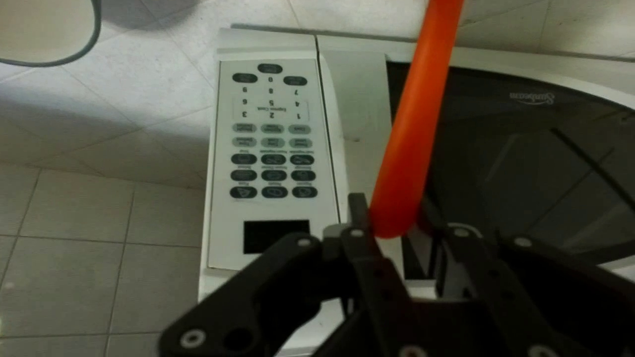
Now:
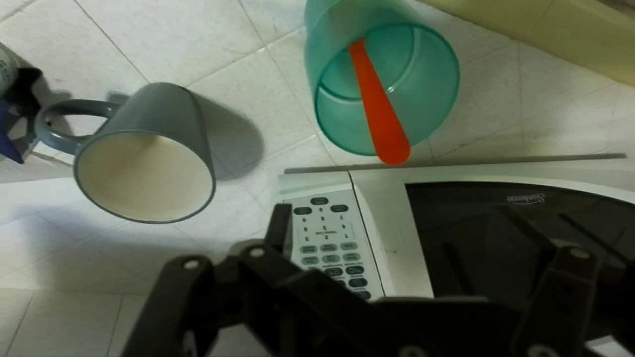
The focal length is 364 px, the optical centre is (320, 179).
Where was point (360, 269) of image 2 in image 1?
[309, 160]
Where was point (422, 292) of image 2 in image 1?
hidden
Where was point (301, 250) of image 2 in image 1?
[235, 127]
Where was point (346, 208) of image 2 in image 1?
[304, 82]
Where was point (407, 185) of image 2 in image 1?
[388, 63]
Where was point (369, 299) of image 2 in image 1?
[313, 199]
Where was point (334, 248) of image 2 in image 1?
[280, 129]
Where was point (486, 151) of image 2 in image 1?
[496, 35]
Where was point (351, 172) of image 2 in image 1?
[319, 37]
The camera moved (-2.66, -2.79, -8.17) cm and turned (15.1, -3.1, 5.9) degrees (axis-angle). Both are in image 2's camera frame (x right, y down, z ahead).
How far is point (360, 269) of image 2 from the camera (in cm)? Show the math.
In image 1: (309, 160)
Lens distortion: small
With the camera's turn undone = (309, 160) rotated by (-15.1, 3.1, -5.9) degrees = (332, 257)
Shift in x = 332 - 360 = -28 px
Pixels from centre = 332 - 320 = 12 px
Depth = (focal length · move right - pixels from centre · move ahead) / shift = (364 · (-2.66) - 12 · (-8.17)) / (-28) = (-968.24 - (-98.04)) / (-28) = -870.2 / (-28) = 31.1 cm
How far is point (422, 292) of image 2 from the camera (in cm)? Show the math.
In image 1: hidden, so can't triangulate
Estimated depth ≈ 28.6 cm
